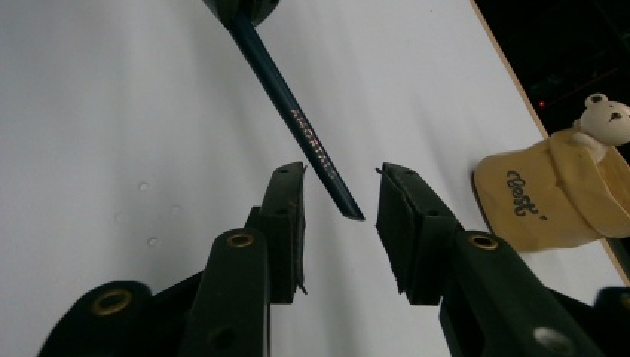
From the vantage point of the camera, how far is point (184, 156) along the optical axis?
141 mm

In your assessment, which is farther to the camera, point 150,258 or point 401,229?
point 150,258

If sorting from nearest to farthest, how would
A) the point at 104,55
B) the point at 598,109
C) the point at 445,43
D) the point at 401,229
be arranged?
the point at 401,229
the point at 104,55
the point at 598,109
the point at 445,43

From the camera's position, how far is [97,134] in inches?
4.95

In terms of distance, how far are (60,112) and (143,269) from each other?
0.225 feet

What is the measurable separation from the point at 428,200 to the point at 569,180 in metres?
0.175

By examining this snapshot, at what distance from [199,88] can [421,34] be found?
0.850 ft

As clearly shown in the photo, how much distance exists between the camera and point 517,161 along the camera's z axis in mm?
226

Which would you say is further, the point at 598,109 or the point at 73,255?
the point at 598,109

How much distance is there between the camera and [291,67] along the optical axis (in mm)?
203

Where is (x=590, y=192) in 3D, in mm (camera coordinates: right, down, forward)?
(163, 8, 189)

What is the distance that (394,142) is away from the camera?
227mm

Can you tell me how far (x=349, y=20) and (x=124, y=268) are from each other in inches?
9.59

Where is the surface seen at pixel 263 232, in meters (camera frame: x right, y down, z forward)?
(-0.011, 0.012, 0.073)

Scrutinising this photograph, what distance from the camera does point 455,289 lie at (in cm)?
6.8

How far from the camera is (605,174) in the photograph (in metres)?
0.231

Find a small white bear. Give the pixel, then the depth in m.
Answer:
(605, 115), 0.186 m

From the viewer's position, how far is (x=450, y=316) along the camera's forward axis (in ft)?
0.227
